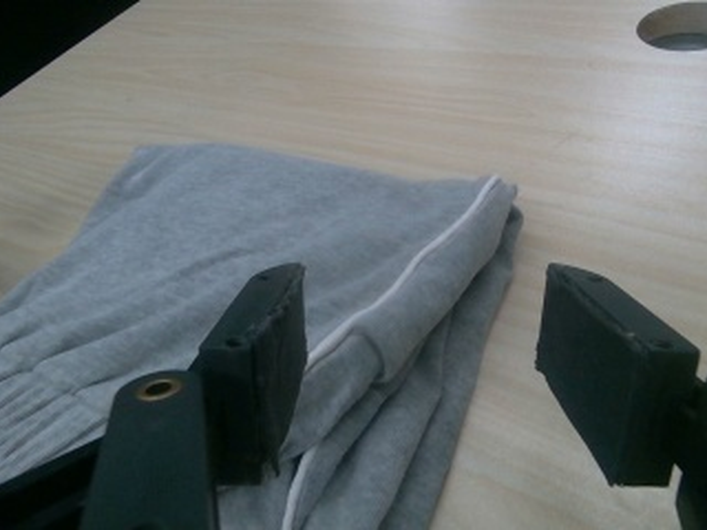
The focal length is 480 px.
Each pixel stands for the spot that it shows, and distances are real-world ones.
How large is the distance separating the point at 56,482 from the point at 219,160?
18.2cm

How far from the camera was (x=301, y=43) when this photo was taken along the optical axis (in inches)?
14.24

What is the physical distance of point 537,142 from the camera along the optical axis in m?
0.225

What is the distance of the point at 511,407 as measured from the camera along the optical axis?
154 mm

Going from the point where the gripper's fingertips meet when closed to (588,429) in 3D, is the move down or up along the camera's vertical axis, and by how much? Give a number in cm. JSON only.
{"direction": "down", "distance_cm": 2.2}

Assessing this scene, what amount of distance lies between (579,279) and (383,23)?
1.027ft

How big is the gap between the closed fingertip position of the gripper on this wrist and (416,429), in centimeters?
5.6

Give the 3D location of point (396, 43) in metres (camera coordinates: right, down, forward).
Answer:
(0.030, -0.150, 0.322)

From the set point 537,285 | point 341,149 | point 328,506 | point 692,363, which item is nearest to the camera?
point 692,363

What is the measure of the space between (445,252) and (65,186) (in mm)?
288

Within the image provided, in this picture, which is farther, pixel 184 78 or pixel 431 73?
pixel 184 78

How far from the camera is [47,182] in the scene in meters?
0.341

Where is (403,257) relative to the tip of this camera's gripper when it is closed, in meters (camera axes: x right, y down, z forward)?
(0.002, -0.009, 0.052)

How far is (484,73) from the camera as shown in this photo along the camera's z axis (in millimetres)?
271

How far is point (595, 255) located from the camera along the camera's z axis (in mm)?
179

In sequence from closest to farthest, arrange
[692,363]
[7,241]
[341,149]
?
[692,363] < [341,149] < [7,241]

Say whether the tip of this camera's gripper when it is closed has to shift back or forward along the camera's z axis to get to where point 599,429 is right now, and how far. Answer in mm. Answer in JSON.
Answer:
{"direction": "back", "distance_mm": 36}

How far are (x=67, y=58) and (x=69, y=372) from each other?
0.438m

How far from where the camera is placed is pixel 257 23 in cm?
40.7

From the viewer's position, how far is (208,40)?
41.1 centimetres

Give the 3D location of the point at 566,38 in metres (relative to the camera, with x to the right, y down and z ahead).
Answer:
(0.124, -0.131, 0.271)

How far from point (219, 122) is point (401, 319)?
237 mm

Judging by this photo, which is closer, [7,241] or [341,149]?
[341,149]

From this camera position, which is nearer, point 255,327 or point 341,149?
point 255,327

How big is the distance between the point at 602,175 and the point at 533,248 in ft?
0.161

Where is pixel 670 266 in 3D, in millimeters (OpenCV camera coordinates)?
(115, 0, 167)

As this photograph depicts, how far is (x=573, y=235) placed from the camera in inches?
7.39
